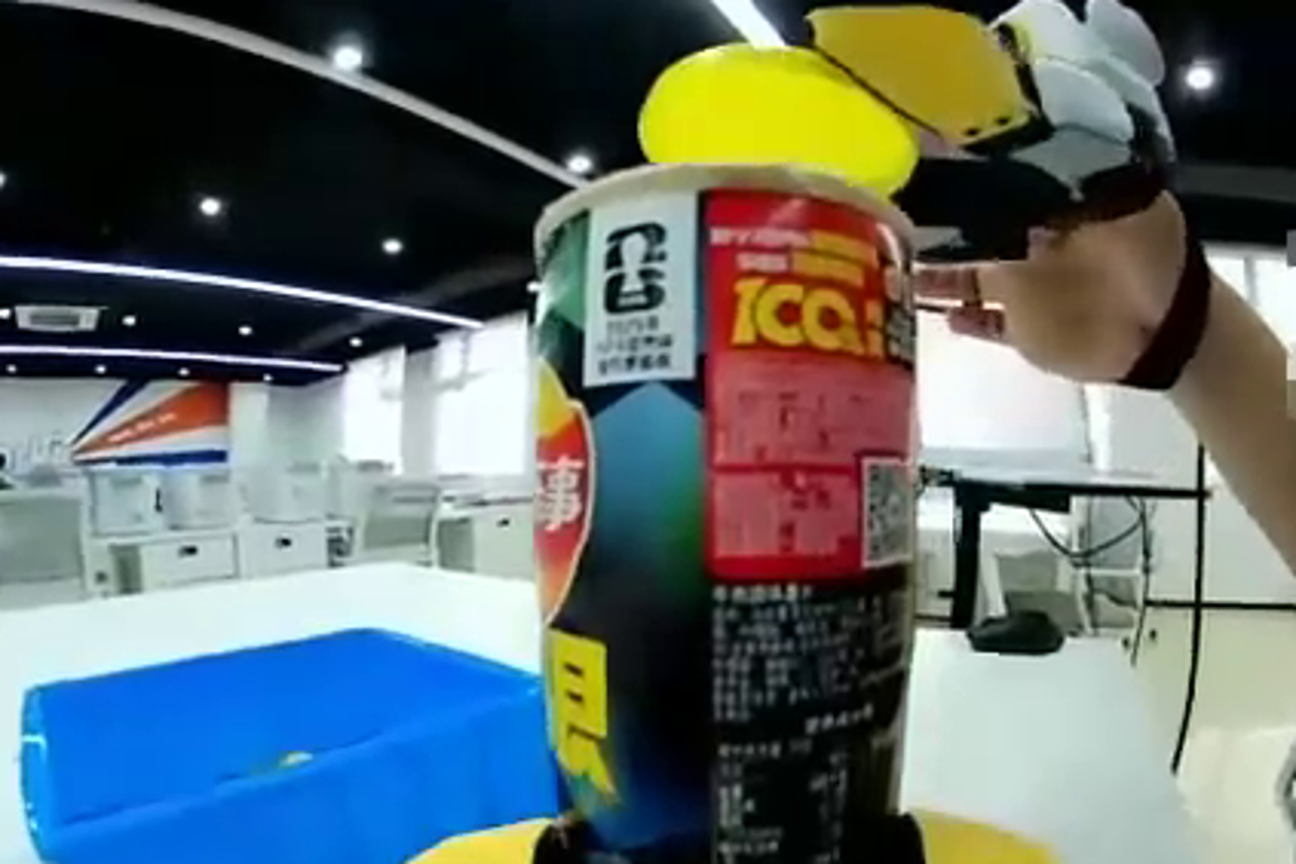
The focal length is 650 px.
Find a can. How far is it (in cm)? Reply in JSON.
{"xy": [727, 307], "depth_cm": 7.8}
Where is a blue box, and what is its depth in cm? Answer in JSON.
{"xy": [225, 804], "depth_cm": 13.0}
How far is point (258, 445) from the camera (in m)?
5.71
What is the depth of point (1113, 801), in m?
0.27
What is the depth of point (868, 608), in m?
0.08
